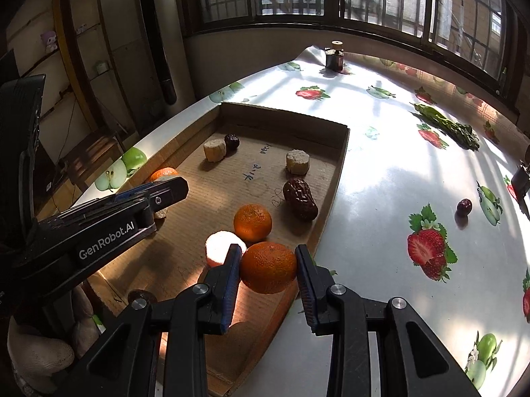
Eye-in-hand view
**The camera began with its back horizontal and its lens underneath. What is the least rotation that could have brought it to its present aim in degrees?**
Around 39°.

